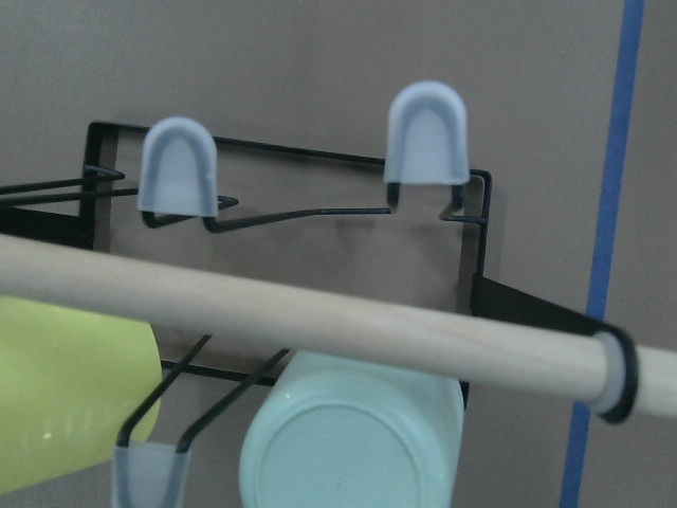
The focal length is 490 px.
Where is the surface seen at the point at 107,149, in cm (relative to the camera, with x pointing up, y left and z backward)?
(6.4, 13.8, -29.3)

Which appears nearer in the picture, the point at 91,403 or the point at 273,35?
the point at 91,403

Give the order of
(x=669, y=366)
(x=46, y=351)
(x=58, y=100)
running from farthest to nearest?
(x=58, y=100), (x=46, y=351), (x=669, y=366)

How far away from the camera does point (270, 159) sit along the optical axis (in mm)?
285

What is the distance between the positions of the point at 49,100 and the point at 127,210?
3.28 inches

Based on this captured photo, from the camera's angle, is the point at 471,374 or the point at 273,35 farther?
the point at 273,35

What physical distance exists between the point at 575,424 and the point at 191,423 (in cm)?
22.2

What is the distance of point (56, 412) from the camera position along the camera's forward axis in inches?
6.18

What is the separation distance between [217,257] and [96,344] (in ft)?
0.390

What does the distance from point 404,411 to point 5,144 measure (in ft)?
0.978

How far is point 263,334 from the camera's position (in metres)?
0.108

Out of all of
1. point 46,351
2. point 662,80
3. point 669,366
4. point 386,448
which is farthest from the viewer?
point 662,80

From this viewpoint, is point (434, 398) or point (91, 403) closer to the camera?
point (434, 398)

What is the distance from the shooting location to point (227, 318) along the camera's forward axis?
0.108m

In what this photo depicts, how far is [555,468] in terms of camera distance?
279mm

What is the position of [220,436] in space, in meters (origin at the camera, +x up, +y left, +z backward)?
(-0.108, 0.071, -0.295)

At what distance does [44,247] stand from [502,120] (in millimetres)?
238

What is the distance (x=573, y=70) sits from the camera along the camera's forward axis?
0.270 m

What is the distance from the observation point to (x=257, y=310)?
0.107 metres

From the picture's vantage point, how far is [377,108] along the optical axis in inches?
11.01

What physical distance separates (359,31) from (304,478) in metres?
0.240

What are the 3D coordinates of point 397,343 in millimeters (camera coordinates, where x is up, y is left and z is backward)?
(-19, -12, -104)

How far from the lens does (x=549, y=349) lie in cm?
10.3
